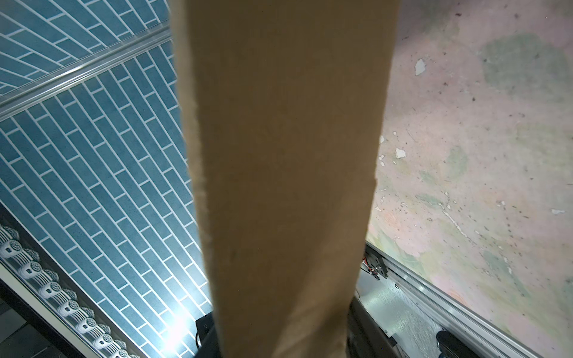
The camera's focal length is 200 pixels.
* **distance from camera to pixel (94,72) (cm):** 60.4
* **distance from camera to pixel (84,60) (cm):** 58.3
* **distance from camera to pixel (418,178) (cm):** 23.9
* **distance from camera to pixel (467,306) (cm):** 27.7
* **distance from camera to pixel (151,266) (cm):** 72.7
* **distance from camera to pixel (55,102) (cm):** 59.7
